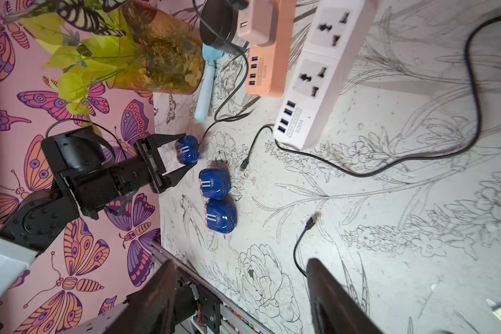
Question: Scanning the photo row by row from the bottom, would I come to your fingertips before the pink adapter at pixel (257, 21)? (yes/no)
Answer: yes

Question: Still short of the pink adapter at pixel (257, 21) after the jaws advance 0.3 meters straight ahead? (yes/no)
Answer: no

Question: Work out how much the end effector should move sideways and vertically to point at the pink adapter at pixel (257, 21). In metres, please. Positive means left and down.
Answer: [-0.018, -0.109]

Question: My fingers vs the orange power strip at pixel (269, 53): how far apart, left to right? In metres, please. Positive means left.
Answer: -0.037

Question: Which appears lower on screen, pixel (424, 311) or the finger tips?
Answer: pixel (424, 311)

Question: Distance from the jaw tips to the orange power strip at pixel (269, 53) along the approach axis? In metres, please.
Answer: 0.238

